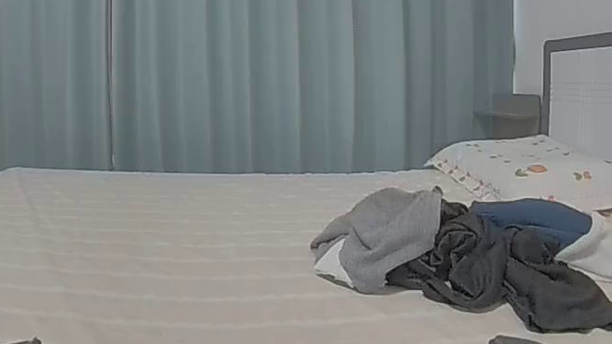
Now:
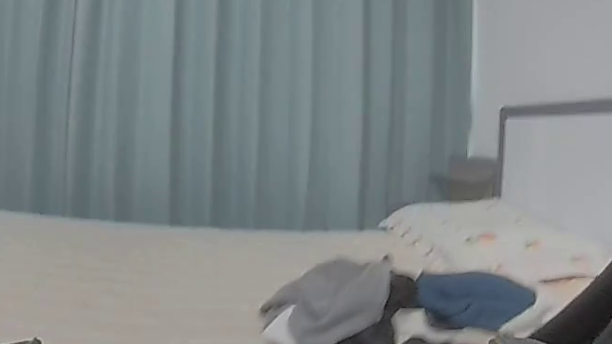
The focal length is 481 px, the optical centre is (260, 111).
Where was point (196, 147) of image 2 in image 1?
[238, 96]
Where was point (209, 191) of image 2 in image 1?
[253, 138]
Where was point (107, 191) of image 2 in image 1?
[153, 143]
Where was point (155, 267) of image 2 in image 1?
[204, 212]
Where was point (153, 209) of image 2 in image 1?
[198, 158]
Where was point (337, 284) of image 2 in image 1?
[388, 214]
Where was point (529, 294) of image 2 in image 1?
[584, 219]
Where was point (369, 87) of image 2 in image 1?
[409, 27]
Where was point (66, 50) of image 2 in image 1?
[102, 9]
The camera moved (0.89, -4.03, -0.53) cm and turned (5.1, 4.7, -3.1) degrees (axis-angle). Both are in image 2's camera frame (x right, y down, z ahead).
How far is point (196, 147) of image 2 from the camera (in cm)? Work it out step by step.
Same point in image 1: (238, 96)
Lens distortion: small
With the camera's turn undone = (238, 96) rotated by (-5.1, -4.7, 3.1) degrees = (198, 137)
Shift in y = 137 - 147 = -10 px
Pixels from centre = 137 - 111 = 26 px
Depth = (focal length × move down - pixels from centre × move ahead) / shift = (481 × (-4.03) - 26 × (-0.53)) / (-10) = (-1938.43 - (-13.78)) / (-10) = -1924.65 / (-10) = 192.5 cm
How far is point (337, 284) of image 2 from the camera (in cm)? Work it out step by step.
Same point in image 1: (388, 214)
Lens distortion: too large to triangulate
Estimated depth ≈ 74.6 cm
